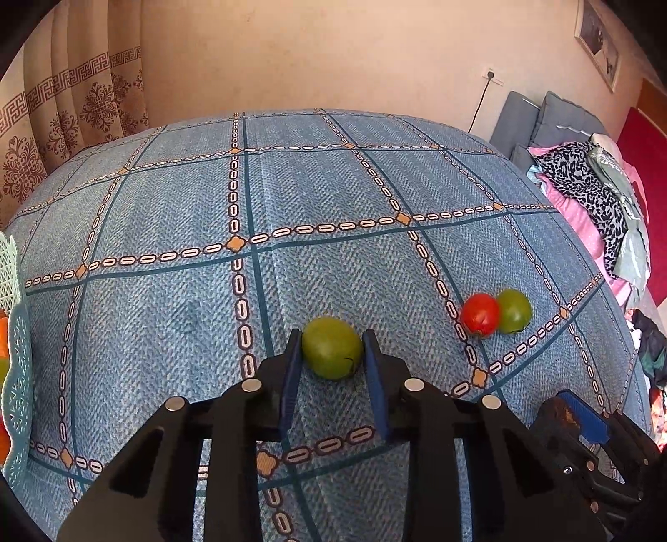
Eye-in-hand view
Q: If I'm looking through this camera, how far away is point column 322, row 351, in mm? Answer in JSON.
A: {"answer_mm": 104}
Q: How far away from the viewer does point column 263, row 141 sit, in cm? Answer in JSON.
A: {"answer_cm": 24.7}
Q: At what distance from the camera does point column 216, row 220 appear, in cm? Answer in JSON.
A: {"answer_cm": 16.5}
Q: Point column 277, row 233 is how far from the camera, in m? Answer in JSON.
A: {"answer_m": 0.165}
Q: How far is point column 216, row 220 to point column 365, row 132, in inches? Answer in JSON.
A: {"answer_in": 9.4}
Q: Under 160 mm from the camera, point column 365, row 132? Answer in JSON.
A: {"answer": false}
